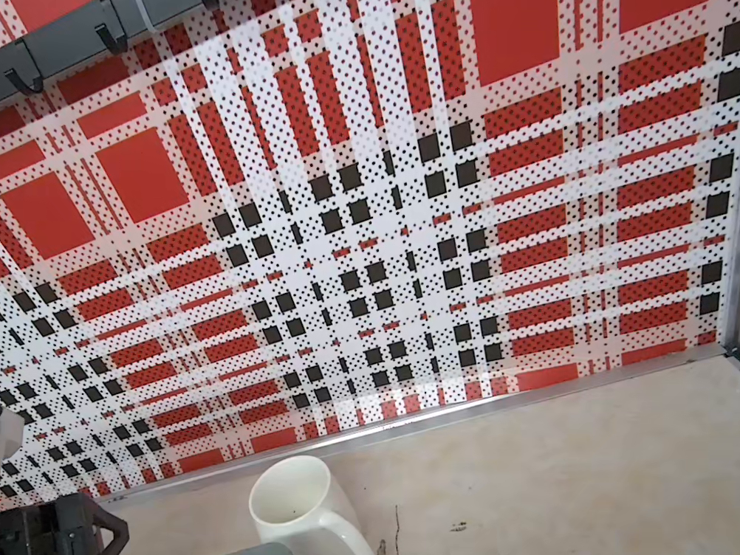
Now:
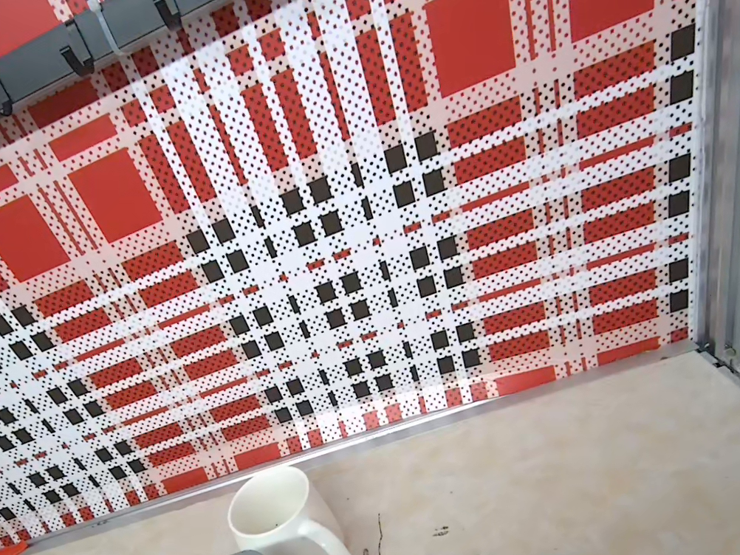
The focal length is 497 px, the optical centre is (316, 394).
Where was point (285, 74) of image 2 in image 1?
[320, 57]
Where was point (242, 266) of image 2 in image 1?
[267, 251]
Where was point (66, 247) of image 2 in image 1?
[91, 226]
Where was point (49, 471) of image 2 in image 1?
[68, 446]
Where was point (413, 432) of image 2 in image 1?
[431, 424]
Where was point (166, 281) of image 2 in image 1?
[190, 263]
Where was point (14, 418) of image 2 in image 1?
[34, 393]
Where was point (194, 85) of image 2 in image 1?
[227, 65]
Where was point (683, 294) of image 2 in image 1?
[714, 297]
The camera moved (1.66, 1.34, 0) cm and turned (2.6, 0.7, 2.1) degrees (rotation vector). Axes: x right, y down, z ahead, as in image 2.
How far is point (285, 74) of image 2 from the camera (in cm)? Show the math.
Same point in image 1: (320, 57)
Lens distortion: small, but non-square pixels can throw off triangulation
Depth by eye ≈ 44.7 cm
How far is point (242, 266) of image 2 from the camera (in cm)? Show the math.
Same point in image 1: (267, 251)
Lens distortion: small, but non-square pixels can throw off triangulation
Depth by eye ≈ 54.7 cm
